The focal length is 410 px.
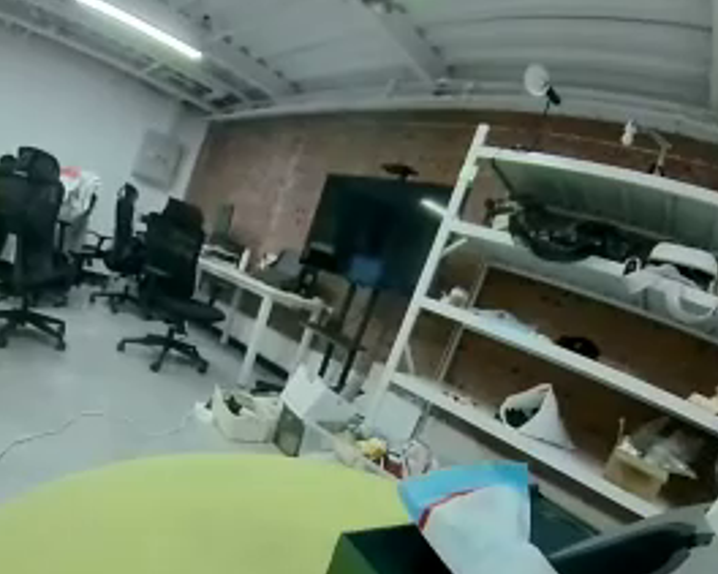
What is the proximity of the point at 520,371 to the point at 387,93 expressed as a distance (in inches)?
107.20

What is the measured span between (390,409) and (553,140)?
223.3 centimetres

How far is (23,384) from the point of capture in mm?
1783

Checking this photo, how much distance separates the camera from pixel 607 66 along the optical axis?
2547 millimetres

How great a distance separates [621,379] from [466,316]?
0.801 metres

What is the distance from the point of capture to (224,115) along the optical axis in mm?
5561

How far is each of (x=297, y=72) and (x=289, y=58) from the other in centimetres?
26.2

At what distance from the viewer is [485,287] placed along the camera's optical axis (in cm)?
272.7

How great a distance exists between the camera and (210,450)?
1.893 m

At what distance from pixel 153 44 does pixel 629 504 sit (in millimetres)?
5932

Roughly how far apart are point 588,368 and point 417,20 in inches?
112.14

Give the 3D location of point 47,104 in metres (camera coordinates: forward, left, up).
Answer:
(4.415, 3.715, 2.431)

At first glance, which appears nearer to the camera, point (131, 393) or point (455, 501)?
point (455, 501)

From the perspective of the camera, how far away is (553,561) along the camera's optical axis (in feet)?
0.570

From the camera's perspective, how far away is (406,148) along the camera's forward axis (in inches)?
141.24

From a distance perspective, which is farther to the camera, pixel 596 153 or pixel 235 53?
pixel 235 53

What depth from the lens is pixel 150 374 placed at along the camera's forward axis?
103.21 inches

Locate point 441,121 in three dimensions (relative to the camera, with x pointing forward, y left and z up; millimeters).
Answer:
(3438, -670, 1392)

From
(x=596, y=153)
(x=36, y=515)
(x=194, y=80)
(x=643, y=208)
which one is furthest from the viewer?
(x=194, y=80)

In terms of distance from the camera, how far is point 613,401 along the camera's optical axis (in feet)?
6.682

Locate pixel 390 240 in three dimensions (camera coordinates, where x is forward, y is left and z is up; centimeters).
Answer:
(282.7, -20.8, 31.4)

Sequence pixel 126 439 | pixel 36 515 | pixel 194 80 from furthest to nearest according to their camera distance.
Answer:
pixel 194 80 > pixel 126 439 > pixel 36 515
